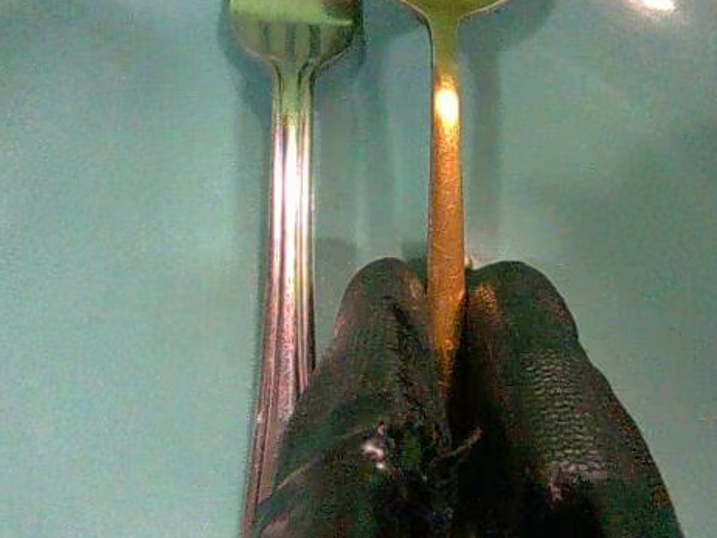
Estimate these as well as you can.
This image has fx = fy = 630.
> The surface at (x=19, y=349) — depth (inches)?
4.1
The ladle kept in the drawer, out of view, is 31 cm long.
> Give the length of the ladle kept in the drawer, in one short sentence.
The ladle in the drawer is 31 cm long.
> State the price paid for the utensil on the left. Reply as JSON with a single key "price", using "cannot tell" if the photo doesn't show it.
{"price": "cannot tell"}
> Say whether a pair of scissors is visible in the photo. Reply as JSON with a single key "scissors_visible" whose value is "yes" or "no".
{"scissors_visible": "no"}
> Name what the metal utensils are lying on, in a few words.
A teal surface
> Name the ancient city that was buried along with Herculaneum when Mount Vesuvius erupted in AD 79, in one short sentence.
The city was Pompeii.
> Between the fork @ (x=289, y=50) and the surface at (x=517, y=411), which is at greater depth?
fork @ (x=289, y=50)
